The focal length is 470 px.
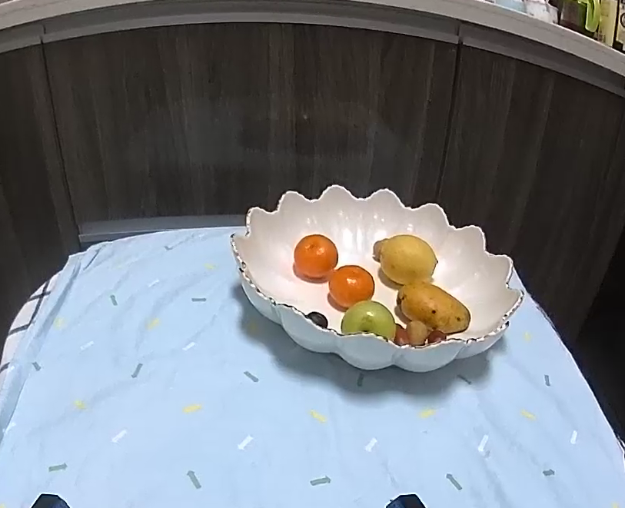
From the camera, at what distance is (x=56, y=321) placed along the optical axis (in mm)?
414

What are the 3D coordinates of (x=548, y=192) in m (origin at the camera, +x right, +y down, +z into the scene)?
(0.428, -0.133, 0.785)

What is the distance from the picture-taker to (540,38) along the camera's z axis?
0.62 m

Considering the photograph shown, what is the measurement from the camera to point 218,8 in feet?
1.91

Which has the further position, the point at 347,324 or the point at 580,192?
the point at 580,192

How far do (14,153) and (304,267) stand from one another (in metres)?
0.50

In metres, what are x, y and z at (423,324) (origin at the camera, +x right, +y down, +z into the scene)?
(0.105, 0.062, 0.431)

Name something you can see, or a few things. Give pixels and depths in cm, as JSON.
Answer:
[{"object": "mango", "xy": [433, 307], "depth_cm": 43.9}, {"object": "light blue cloth", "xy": [234, 468], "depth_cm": 30.3}, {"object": "green apple", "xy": [368, 320], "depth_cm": 39.3}, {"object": "white scalloped bowl", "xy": [481, 259], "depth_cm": 50.4}, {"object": "lemon", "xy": [407, 258], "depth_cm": 48.9}]

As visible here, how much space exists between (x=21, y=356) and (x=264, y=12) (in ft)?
1.72

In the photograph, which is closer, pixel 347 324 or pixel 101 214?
pixel 347 324

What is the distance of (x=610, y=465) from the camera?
0.32 metres

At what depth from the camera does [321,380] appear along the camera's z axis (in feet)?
1.28

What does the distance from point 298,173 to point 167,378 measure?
0.43 metres

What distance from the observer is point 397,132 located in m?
0.71

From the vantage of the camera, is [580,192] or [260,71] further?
[580,192]

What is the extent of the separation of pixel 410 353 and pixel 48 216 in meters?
0.62

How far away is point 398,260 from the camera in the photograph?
0.49 metres

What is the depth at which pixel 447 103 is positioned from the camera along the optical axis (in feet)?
2.27
